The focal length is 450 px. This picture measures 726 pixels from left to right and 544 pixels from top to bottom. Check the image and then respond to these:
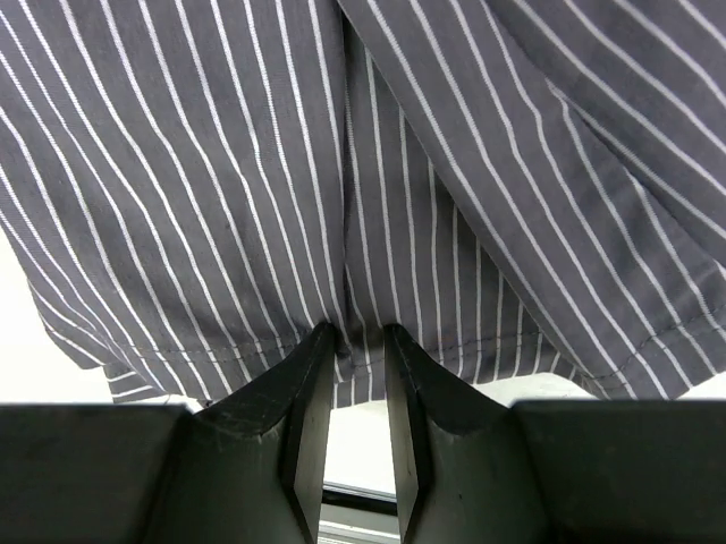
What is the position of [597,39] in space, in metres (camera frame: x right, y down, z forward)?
(0.055, -0.053, 0.102)

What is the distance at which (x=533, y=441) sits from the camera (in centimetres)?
3.4

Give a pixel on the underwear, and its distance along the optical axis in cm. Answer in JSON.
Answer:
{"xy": [339, 170], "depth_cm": 12.5}

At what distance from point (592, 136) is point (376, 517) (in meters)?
0.189

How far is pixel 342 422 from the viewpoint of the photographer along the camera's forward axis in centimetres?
17.5

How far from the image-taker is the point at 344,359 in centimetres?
15.8

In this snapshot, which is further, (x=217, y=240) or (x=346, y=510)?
(x=346, y=510)

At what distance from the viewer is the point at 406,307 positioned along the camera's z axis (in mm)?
149

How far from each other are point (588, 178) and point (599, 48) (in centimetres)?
3.3

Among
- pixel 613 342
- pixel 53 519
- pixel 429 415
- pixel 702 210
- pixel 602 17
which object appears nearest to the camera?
pixel 53 519

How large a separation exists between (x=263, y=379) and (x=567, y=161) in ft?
0.312

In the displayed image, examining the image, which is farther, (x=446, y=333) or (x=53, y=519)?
(x=446, y=333)

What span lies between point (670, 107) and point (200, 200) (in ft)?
0.417

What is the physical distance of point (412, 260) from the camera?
0.142 m

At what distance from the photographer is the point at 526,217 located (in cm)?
12.2

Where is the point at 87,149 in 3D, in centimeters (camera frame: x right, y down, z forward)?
(-7.8, -3.5, 12.7)

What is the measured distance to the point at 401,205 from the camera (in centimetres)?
13.4

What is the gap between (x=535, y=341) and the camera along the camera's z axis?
152 mm
